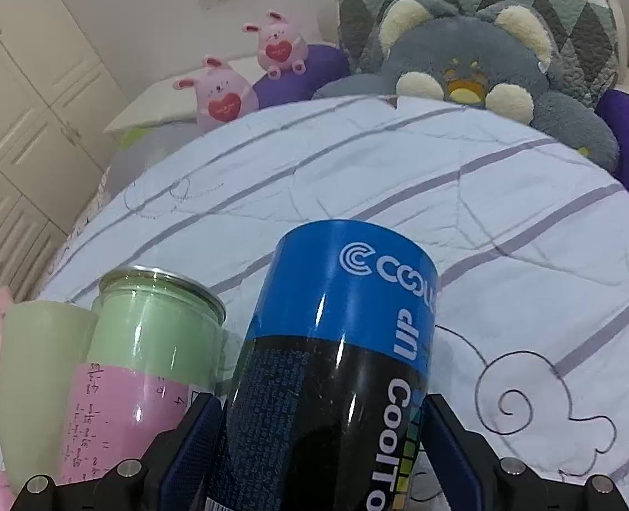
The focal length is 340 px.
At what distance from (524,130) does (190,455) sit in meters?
0.278

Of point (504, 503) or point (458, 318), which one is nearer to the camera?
point (504, 503)

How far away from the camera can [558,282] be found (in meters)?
0.139

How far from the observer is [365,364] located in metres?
0.087

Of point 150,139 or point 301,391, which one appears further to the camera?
point 150,139

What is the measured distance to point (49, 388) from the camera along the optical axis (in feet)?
0.399

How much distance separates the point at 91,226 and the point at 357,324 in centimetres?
31.3

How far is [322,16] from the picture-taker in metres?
0.749

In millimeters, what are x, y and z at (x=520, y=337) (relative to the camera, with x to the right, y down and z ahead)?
(92, 33, 130)

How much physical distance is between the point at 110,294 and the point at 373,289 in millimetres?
110

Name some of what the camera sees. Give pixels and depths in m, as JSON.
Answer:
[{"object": "grey plush bear", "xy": [481, 59], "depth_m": 0.515}]

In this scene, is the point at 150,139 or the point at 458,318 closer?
the point at 458,318

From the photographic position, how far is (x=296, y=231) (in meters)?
0.119

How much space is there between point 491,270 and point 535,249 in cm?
3.1

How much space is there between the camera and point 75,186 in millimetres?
1476

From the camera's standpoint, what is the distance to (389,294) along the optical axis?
0.325 feet

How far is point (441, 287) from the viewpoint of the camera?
0.156 metres

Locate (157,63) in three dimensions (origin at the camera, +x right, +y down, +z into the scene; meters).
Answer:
(-0.734, -0.950, 1.332)
